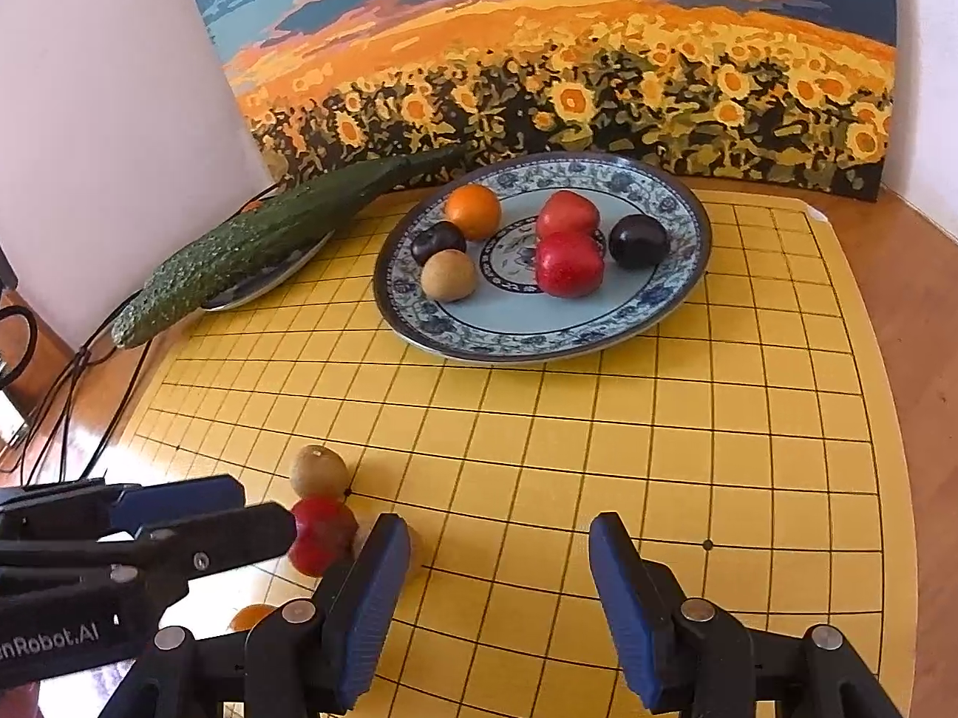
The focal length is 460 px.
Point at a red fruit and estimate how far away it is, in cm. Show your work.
Location: (568, 262)
Edge pixels: (535, 264), (603, 264)
Span in the image = 603 - 535 = 68 px
True span: about 3.0 cm
Depth = focal length * true span / span in the image = 460 * 3.0 / 68 = 20.3 cm
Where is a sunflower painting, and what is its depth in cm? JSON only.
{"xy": [691, 42], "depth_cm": 18.5}
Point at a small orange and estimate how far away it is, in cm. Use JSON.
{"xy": [473, 208], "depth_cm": 22.8}
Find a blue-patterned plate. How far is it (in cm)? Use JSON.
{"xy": [506, 322], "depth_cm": 20.7}
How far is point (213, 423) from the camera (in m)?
0.230
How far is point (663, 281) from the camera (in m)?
0.194
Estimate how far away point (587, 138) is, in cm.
26.1
